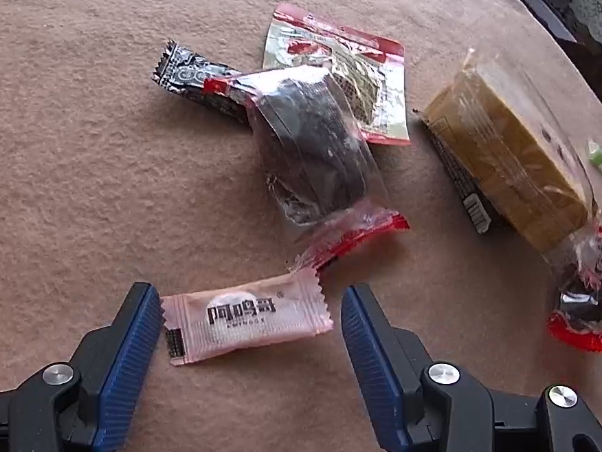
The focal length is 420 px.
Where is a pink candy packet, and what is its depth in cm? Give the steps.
Pixel: (284, 308)
Endpoints: (166, 332), (324, 299)
Size in the image = sqrt((324 - 166)^2 + (332 - 299)^2) = 161 px
Physical size ≈ 4.9 cm
Distance = focal length * physical size / size in the image = 420 * 4.9 / 161 = 12.8 cm
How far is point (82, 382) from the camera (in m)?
0.074
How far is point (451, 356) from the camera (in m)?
0.136
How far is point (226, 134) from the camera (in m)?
0.166
